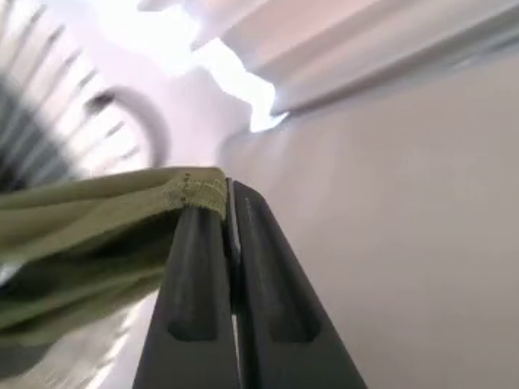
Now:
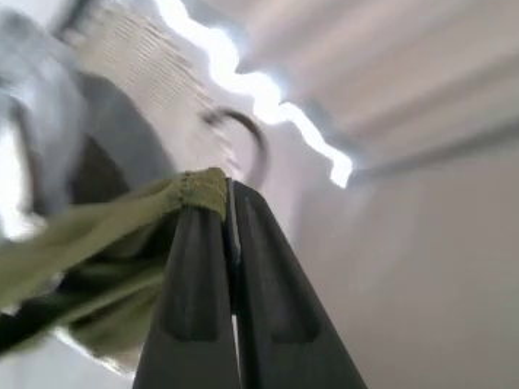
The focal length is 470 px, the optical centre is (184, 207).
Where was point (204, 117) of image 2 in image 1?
[86, 100]
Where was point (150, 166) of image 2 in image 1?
[35, 153]
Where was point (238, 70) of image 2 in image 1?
[143, 8]
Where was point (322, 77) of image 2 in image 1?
[230, 15]
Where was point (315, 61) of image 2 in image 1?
out of view
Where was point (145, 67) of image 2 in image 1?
[9, 42]
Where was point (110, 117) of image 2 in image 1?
out of view
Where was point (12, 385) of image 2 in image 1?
out of view
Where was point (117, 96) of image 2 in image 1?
out of view
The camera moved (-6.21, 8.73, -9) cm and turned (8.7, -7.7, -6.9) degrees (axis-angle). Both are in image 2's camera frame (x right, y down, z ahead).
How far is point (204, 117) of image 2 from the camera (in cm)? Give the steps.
Same point in image 1: (86, 100)
Lens distortion: small
Corrected for the turn = (86, 100) rotated by (-8.7, 7.7, 6.9) degrees = (161, 167)
Shift in y = 167 − 117 = 50 px
Pixels from centre = 167 − 207 = -40 px
Depth = (focal length × move down − pixels from centre × move ahead) ÷ shift = (470 × 8.73 − (-40) × (-9)) ÷ 50 = (4103.1 − 360) ÷ 50 = 3743.1 ÷ 50 = 74.9 cm
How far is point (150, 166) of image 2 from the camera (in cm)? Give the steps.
Same point in image 1: (35, 153)
Lens distortion: small
Corrected for the turn = (35, 153) rotated by (-8.7, 7.7, 6.9) degrees = (106, 212)
Shift in y = 212 − 166 = 46 px
Pixels from centre = 212 − 207 = 5 px
Depth = (focal length × move down − pixels from centre × move ahead) ÷ shift = (470 × 8.73 − 5 × (-9)) ÷ 46 = (4103.1 − (-45)) ÷ 46 = 4148.1 ÷ 46 = 90.2 cm
